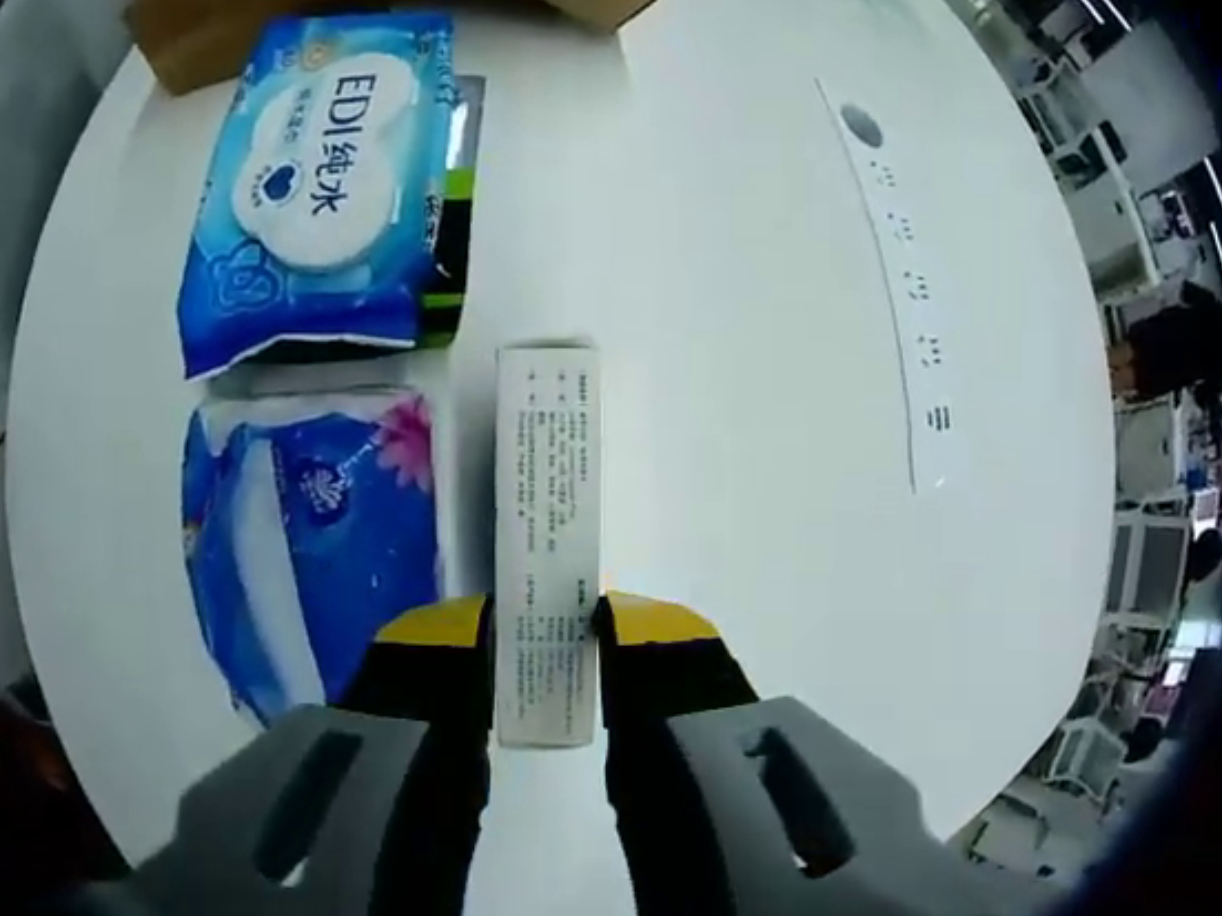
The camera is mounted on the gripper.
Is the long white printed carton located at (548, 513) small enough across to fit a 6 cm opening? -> yes
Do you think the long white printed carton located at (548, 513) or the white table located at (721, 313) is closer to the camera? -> Of the long white printed carton located at (548, 513) and the white table located at (721, 313), the one in front from the camera's view is the long white printed carton.
